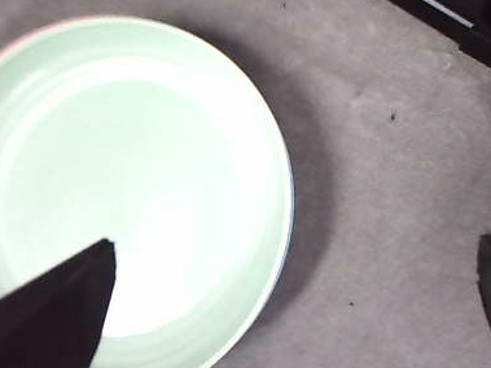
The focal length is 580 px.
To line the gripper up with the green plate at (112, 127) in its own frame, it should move 11.0 cm left and 6.0 cm down.
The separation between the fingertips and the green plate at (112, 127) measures 25.1 cm.
